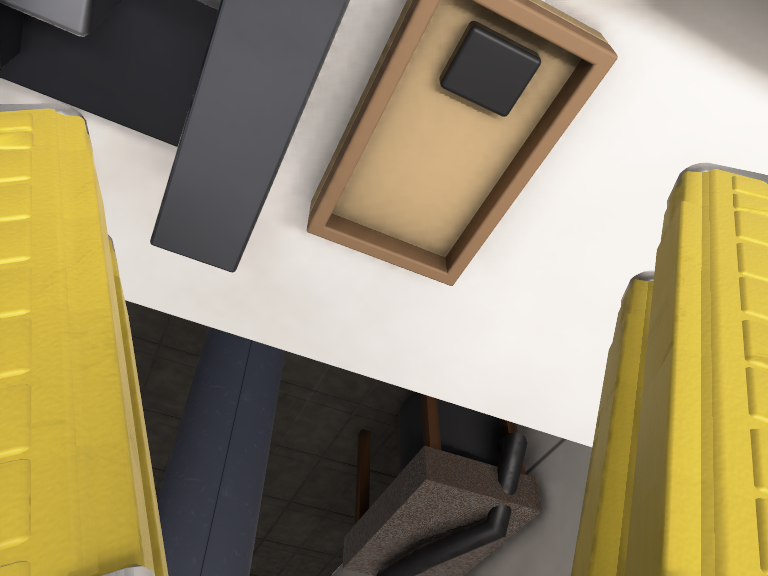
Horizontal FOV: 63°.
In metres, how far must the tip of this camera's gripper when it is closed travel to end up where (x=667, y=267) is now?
0.062

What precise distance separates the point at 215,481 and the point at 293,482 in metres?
1.343

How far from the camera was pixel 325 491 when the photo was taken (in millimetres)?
2213

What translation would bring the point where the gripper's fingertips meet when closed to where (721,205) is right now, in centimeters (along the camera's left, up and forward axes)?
(-6.5, -0.1, -2.5)

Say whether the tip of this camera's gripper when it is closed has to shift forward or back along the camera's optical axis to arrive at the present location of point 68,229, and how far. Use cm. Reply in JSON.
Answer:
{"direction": "back", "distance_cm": 5.0}

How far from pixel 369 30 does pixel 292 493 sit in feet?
6.805

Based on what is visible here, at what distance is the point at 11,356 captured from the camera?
2.96 inches

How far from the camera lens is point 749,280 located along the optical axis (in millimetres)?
102

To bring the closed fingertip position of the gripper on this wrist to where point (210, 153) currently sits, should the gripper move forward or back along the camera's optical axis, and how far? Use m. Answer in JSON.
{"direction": "forward", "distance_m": 0.107}

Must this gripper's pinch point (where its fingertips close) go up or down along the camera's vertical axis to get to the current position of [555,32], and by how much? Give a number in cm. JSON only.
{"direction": "up", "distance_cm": 11.6}

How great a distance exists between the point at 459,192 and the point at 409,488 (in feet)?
3.841

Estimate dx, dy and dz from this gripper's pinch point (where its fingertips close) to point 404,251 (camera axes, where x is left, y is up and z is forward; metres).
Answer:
(-0.014, 0.009, 0.283)

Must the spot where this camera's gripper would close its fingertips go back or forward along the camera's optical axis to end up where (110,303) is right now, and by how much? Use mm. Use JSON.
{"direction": "back", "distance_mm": 60}

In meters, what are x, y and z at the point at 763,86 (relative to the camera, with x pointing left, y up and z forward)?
(-0.232, 0.123, 0.386)

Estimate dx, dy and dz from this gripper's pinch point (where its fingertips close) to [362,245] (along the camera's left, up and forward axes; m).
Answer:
(0.014, 0.012, 0.272)

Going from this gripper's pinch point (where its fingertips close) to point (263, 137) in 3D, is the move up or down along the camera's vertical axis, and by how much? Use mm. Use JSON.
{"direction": "up", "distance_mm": 43}

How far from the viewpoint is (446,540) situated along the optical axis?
1494 mm

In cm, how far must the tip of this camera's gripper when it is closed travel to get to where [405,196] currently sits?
27.4

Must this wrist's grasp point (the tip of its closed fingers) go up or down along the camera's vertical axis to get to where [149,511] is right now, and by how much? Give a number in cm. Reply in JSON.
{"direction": "down", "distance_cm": 5.0}

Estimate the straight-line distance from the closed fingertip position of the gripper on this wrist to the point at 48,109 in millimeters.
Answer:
71
